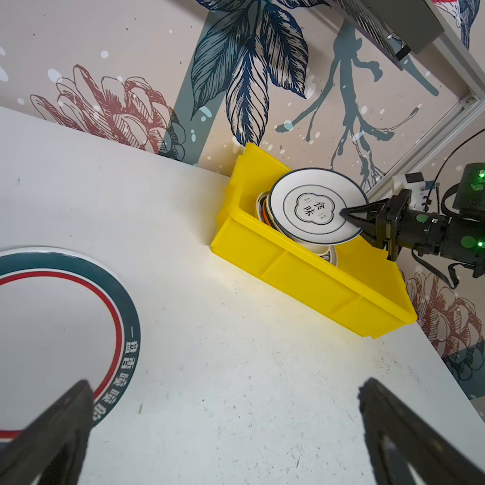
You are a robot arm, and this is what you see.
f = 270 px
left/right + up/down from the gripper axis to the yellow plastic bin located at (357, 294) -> 217mm right / 186mm down.
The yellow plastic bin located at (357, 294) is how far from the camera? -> 438mm.
